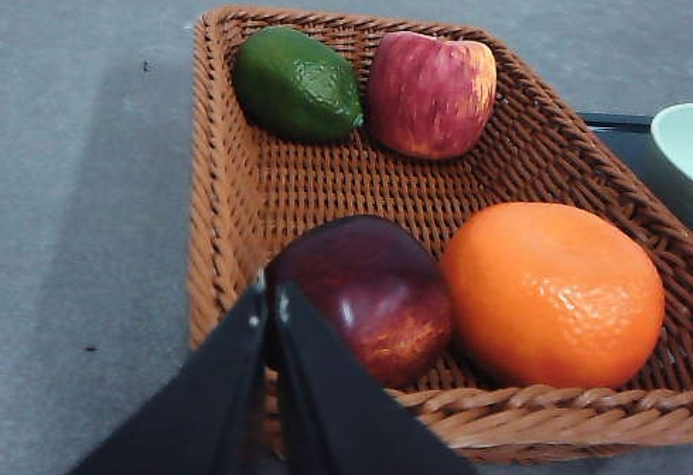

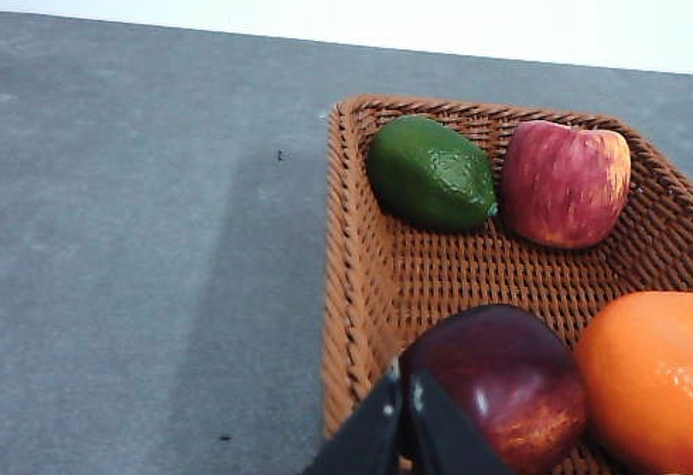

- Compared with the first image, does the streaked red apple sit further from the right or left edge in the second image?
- left
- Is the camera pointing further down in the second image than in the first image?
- no
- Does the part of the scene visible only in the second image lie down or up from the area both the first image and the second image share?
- up
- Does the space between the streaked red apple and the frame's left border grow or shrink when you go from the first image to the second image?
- grow
